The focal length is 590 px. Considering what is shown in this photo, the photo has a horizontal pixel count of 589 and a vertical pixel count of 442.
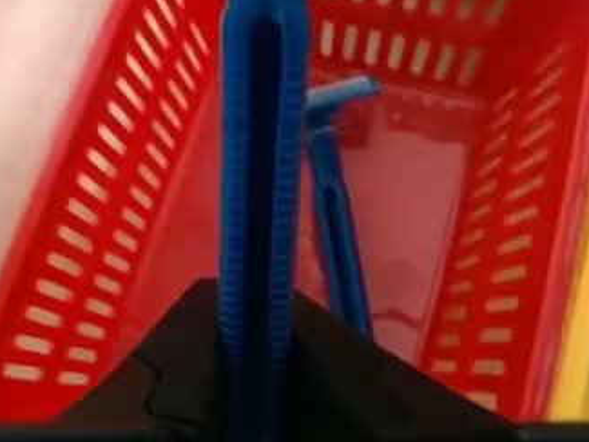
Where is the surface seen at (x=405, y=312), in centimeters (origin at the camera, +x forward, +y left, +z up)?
(17.4, -3.0, -2.6)

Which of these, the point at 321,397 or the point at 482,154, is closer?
the point at 321,397

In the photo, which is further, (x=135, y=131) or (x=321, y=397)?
(x=135, y=131)

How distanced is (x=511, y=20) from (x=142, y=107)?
0.100m

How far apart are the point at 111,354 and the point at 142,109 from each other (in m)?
0.073

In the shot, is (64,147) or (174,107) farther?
(174,107)

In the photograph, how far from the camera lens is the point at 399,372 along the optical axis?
0.238 ft

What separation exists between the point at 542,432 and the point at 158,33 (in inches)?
5.85

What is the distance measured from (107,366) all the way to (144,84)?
8.4 cm

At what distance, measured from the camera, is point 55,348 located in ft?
0.474

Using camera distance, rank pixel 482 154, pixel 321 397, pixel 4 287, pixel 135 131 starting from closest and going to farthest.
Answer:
pixel 321 397 < pixel 4 287 < pixel 135 131 < pixel 482 154

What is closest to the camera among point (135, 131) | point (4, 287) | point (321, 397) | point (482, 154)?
point (321, 397)

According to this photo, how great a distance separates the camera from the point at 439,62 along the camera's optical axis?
0.605 ft

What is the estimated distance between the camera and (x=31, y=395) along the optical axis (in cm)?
13.7

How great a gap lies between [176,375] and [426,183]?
0.130m

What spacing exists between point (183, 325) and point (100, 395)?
2.2cm

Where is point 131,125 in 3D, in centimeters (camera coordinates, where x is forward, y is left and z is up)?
(15.7, 4.5, 2.6)

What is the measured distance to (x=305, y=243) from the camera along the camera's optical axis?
7.06 inches

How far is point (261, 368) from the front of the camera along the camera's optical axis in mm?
79

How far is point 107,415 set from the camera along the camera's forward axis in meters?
0.059

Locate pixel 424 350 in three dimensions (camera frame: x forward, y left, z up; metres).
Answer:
(0.171, -0.035, -0.036)

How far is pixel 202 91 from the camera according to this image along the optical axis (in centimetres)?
19.0

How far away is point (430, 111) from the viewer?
0.623 ft
